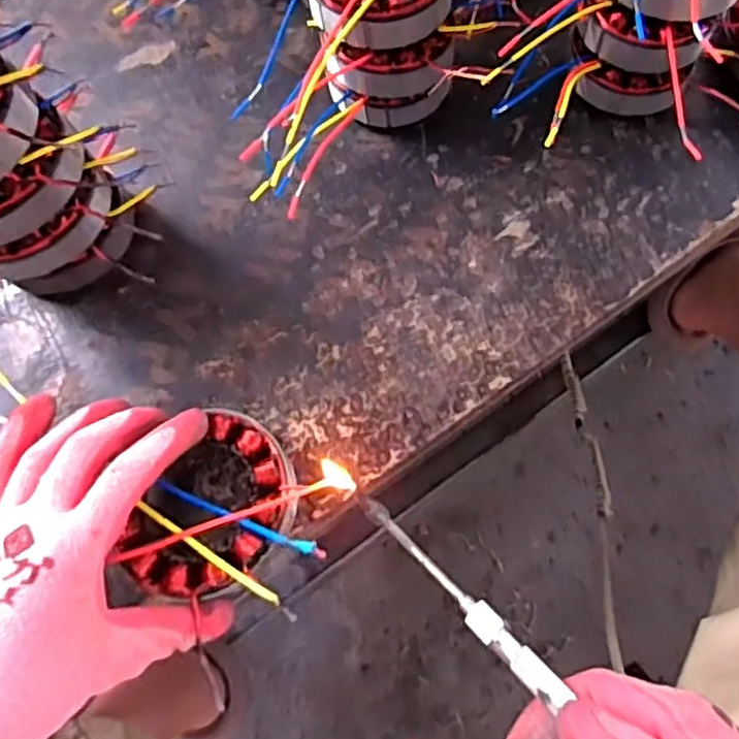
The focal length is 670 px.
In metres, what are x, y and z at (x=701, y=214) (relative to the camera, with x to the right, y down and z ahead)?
(0.217, -0.103, 0.409)

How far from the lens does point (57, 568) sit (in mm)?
313

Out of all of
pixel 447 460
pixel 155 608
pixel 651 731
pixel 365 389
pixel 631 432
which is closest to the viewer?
pixel 651 731

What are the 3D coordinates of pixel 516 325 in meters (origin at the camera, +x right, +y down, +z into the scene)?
(0.091, -0.031, 0.407)

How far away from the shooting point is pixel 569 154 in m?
0.433

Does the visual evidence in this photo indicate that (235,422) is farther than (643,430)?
No

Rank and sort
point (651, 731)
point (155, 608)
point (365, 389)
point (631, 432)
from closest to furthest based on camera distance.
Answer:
point (651, 731), point (155, 608), point (365, 389), point (631, 432)

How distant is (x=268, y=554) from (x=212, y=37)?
1.236ft

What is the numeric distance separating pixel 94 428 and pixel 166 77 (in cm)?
27.9

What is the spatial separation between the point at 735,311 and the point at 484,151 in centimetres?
40.9

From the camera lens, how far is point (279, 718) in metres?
0.900

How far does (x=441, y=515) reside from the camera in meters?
0.928

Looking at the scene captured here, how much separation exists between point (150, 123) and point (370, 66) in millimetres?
179

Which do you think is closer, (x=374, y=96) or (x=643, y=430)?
(x=374, y=96)

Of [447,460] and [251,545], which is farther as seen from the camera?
[447,460]

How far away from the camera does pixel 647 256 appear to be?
40.8 centimetres

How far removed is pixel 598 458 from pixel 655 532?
311mm

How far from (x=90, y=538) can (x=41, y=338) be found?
0.167 metres

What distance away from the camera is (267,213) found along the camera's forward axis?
0.444 metres

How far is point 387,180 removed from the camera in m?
0.443

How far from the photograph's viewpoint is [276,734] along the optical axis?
2.942ft

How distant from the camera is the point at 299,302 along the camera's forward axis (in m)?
0.425

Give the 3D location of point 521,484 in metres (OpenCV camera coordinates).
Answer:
(0.207, 0.138, 0.931)
